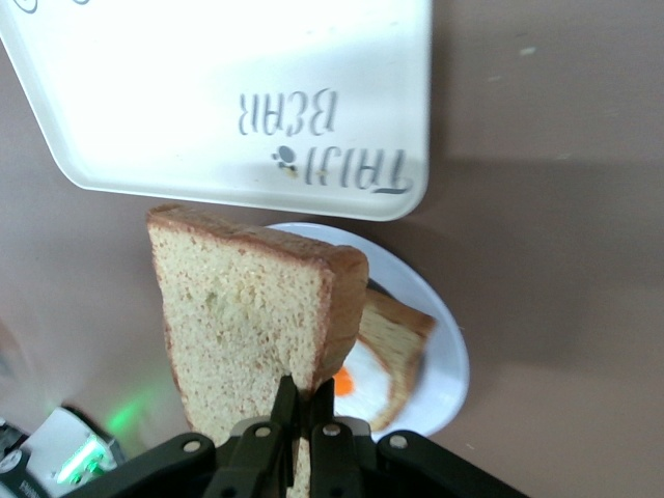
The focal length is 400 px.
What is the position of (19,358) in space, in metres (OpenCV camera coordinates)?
(-0.634, 0.217, 0.800)

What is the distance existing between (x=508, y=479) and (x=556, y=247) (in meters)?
0.238

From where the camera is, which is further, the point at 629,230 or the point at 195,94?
the point at 195,94

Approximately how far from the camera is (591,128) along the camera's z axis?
0.690ft

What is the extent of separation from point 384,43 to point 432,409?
0.868ft

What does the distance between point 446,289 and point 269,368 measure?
17.5 cm

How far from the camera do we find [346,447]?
0.107m

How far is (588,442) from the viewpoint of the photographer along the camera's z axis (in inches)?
11.93

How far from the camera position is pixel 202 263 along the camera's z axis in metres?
0.166

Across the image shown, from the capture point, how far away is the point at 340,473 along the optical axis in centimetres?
9.0

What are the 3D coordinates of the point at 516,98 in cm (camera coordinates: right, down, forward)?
(10.0, -8.4, 21.9)

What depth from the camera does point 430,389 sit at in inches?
12.16

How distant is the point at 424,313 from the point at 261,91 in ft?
0.635

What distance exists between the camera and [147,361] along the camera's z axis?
1.825 feet

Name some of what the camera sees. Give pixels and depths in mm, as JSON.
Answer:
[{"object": "slice", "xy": [245, 323], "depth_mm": 159}]

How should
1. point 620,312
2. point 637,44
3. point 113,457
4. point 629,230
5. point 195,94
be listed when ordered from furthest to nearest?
point 113,457 > point 195,94 > point 620,312 > point 629,230 > point 637,44

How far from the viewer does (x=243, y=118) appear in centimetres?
30.2

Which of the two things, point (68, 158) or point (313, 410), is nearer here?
point (313, 410)
